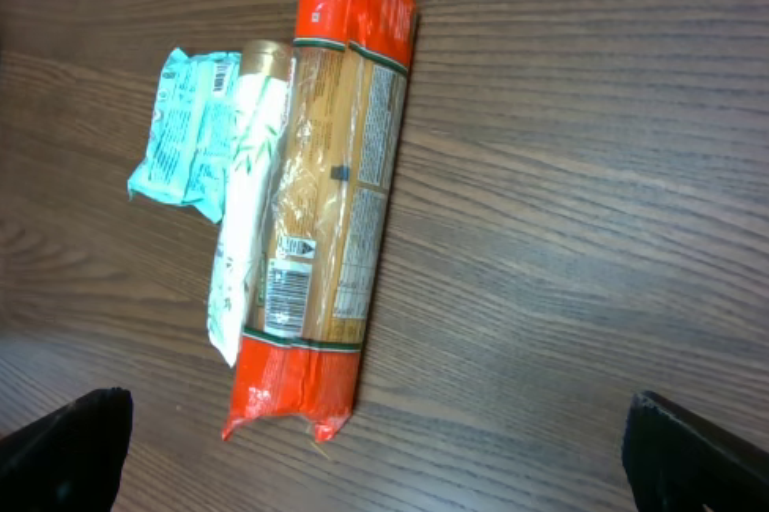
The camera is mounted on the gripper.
in the photo, which way should the gripper shift sideways to get in line with the barcode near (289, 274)? Left.
Straight-line distance from the fingertips of the gripper to the white label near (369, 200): at most 10 cm? Return a boolean. False
Does a forward translation of 10 cm carry the gripper's fingertips past the point level with the barcode? Return a boolean. False
